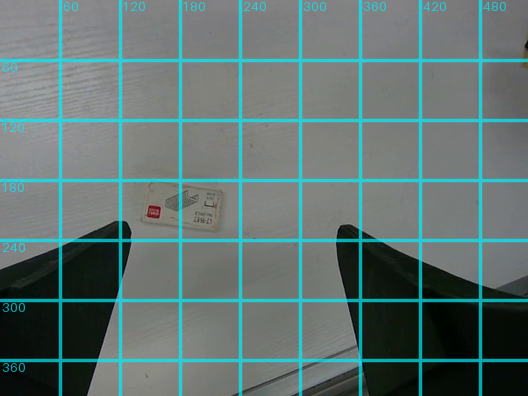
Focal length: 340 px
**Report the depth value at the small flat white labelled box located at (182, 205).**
240 millimeters

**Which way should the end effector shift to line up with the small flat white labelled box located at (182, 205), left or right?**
Left

